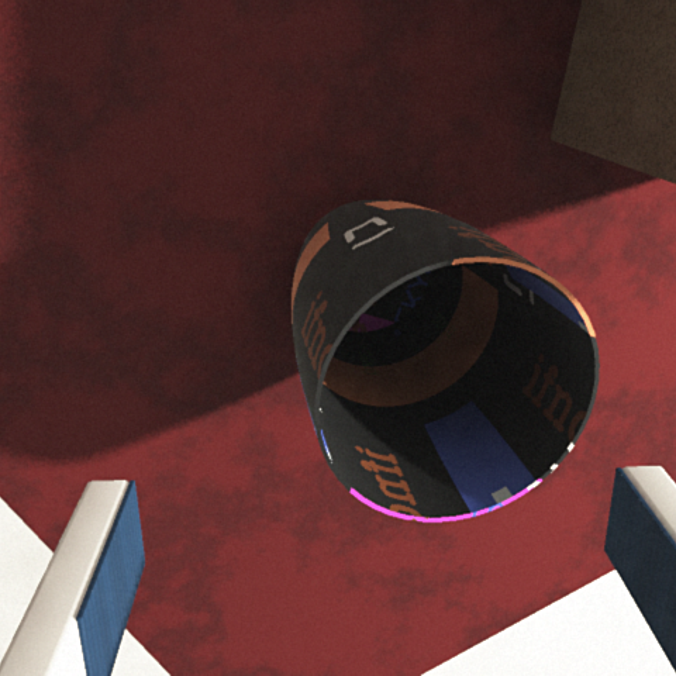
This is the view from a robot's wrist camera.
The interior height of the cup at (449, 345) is 0.09 metres.
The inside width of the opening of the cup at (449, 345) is 0.06 metres.
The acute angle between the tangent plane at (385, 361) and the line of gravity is 10 degrees.
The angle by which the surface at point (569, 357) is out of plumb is 1 degree.
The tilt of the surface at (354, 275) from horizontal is 89 degrees.
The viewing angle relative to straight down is 26 degrees.
